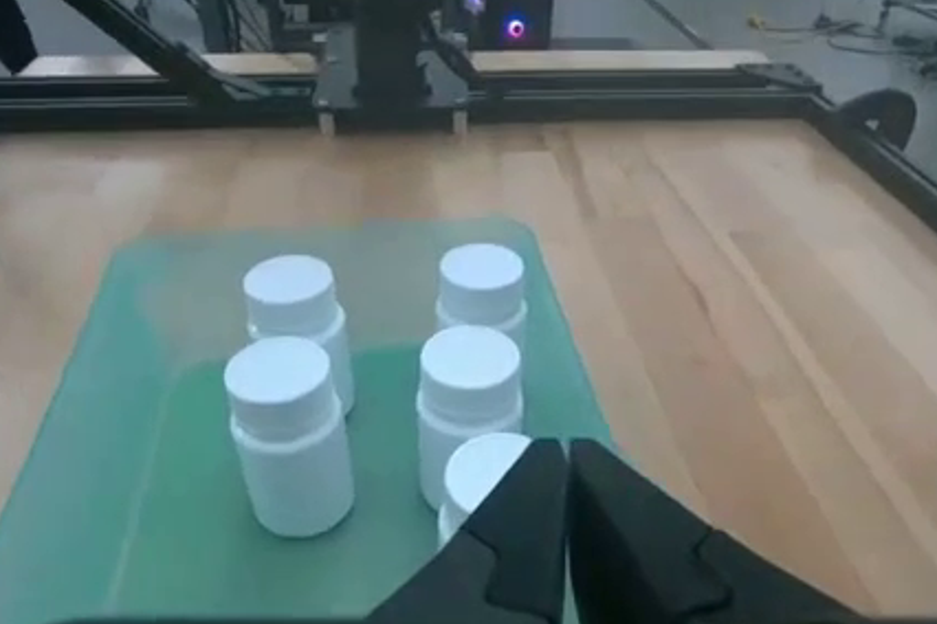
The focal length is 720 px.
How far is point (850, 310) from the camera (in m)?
0.409
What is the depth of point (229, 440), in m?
0.313
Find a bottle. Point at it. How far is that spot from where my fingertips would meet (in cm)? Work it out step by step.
Where the fingertips would meet: at (569, 483), depth ≈ 10.9 cm
Bottle: at (287, 409), depth ≈ 23.7 cm
Forward = object depth - fingertip depth = 23.7 - 10.9 = 12.8 cm
Right of the fingertips ≈ -8.1 cm
Down from the fingertips ≈ -0.3 cm
Distance = √(forward² + right² + down²) = √(12.8² + (-8.1)² + (-0.3)²) = 15.2 cm
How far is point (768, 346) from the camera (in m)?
0.381
